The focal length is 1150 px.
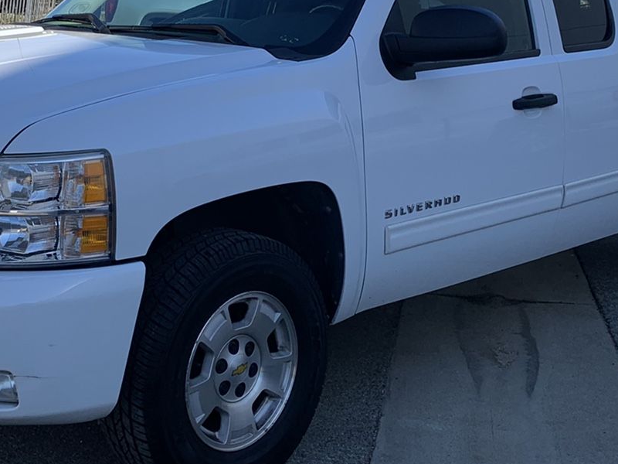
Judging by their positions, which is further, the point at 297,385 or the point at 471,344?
the point at 471,344

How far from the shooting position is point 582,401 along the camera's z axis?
4675 millimetres

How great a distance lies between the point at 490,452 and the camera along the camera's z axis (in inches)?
164

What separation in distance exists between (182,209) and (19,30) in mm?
1677

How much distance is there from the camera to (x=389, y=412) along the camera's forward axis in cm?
448

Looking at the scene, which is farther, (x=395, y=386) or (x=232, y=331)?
(x=395, y=386)

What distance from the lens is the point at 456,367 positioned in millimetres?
4979

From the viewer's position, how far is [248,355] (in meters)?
3.70

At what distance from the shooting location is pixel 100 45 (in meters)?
3.99

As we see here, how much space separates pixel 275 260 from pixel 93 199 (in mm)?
690

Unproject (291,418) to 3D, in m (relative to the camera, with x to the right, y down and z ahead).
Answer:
(-0.06, 0.60, 3.83)

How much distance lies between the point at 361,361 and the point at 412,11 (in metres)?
1.54

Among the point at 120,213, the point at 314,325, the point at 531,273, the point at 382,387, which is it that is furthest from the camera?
the point at 531,273

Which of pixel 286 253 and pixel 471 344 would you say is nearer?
pixel 286 253

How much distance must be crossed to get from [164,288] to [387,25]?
139cm

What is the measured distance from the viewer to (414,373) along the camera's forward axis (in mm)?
4885

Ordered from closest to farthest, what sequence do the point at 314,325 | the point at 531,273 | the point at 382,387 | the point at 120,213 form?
the point at 120,213 < the point at 314,325 < the point at 382,387 < the point at 531,273

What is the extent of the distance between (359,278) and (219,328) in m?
0.69

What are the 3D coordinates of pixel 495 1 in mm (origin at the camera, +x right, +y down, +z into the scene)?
(769, -954, 4773)

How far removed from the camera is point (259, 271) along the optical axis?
3531 mm

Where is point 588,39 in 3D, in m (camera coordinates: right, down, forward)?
(1.21, -0.84, 5.07)

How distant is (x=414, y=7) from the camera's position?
4352mm

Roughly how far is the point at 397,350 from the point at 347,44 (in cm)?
172
